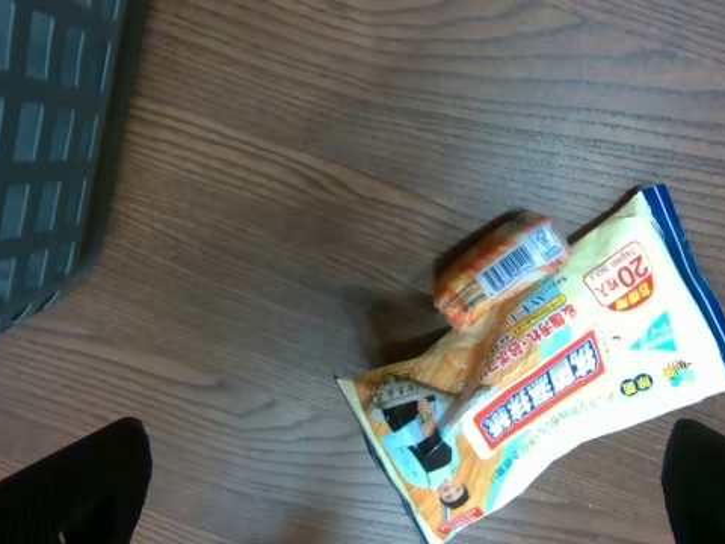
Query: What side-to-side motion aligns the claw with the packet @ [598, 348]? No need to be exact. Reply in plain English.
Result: Laterally, the packet @ [598, 348] lies away from the gripper tips by 12 centimetres right.
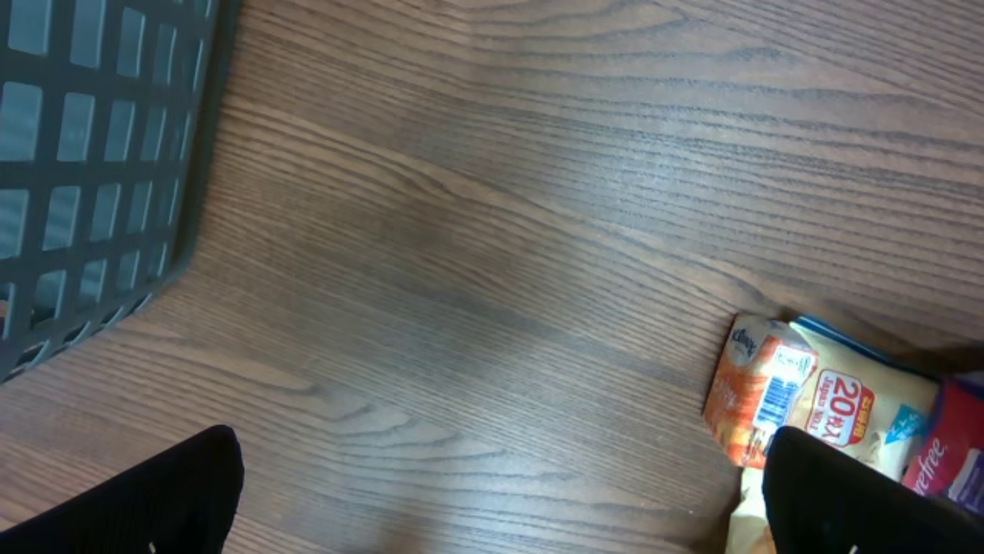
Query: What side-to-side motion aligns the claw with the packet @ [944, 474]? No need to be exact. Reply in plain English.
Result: Laterally, the packet @ [944, 474] lies away from the gripper tips by 23 centimetres right.
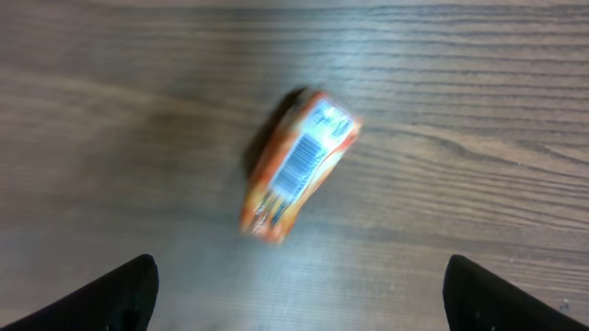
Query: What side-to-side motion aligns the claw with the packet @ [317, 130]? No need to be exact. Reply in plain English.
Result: Laterally, the packet @ [317, 130] lies away from the gripper tips by 1 centimetre right.
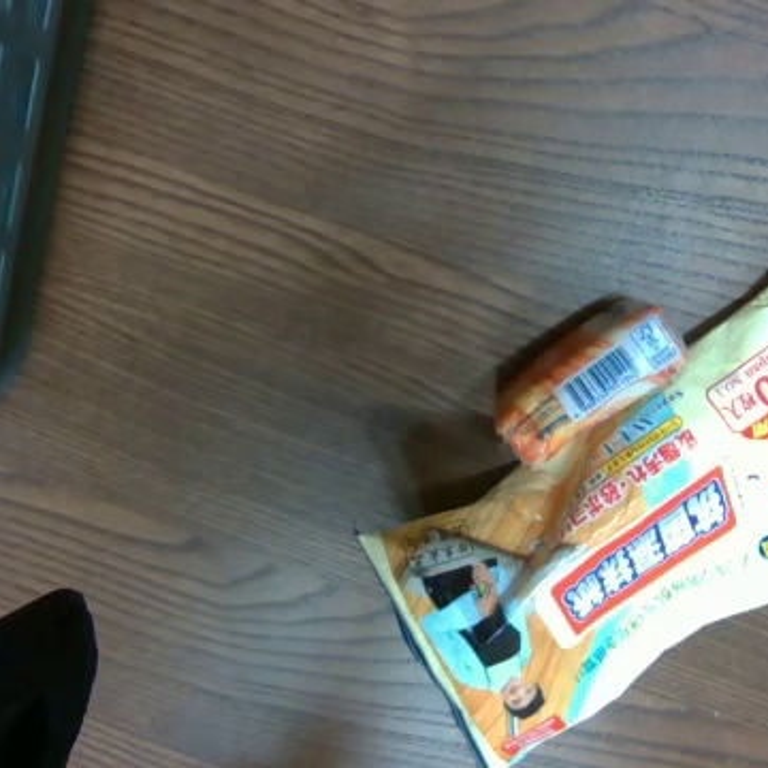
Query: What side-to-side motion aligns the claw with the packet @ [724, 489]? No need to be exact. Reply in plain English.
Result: Laterally, the packet @ [724, 489] lies away from the gripper tips by 11 centimetres right.
